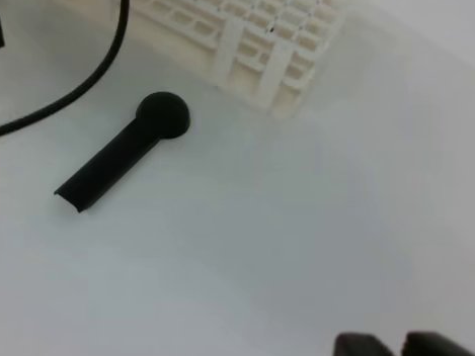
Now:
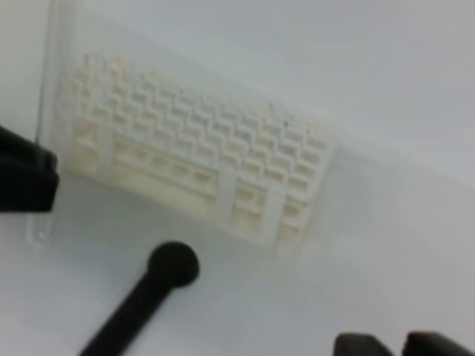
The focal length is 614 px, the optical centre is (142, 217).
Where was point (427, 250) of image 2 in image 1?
[424, 131]
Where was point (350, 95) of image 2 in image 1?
out of view
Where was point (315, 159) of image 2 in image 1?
[329, 18]
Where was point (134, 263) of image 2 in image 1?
[123, 110]
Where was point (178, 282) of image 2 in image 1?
[167, 135]
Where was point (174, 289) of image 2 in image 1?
[162, 140]
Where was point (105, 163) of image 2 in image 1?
[103, 1]
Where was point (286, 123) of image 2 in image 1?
out of view
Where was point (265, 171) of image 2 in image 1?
[274, 26]
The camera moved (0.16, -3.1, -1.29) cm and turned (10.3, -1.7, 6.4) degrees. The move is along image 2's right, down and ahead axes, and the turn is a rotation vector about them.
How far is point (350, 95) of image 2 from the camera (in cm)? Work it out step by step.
Same point in image 1: out of view, so can't triangulate
Depth: about 55.5 cm
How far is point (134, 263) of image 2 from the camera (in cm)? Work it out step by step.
Same point in image 1: (123, 110)
Lens distortion: small
Corrected for the turn = (123, 110) rotated by (-10.3, 1.7, -6.4) degrees = (136, 223)
Disparity in y = 223 - 263 = -40 px
Pixels from centre = 223 - 217 = 6 px
Depth = (focal length * move down - pixels from centre * move ahead) / disparity = (614 * (-3.1) - 6 * (-1.29)) / (-40) = (-1903.4 - (-7.74)) / (-40) = -1895.66 / (-40) = 47.4 cm
